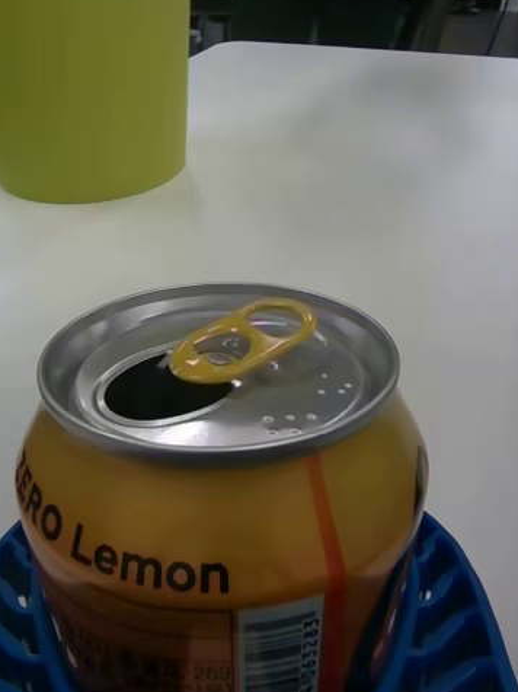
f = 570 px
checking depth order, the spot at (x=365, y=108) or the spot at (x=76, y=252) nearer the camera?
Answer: The spot at (x=76, y=252).
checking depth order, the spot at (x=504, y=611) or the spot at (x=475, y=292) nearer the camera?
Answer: The spot at (x=504, y=611).
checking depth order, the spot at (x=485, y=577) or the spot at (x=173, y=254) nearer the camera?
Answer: The spot at (x=485, y=577).
